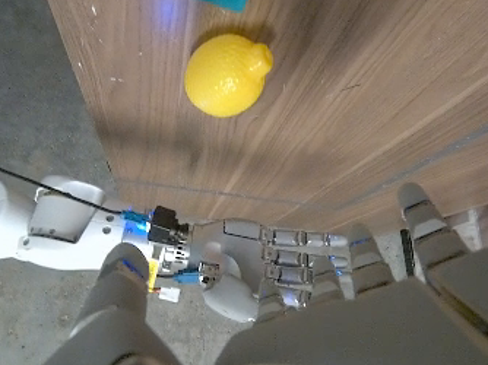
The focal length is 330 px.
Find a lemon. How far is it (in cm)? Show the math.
Pixel: (230, 64)
Edge pixels: (188, 62), (262, 88)
Size in the image = sqrt((262 - 188)^2 + (88 - 62)^2) = 78 px
Real size ≈ 6.7 cm
Depth = focal length * real size / size in the image = 330 * 6.7 / 78 = 28.3 cm
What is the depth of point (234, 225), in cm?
40.4
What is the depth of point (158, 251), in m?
0.365
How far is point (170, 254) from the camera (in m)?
0.368
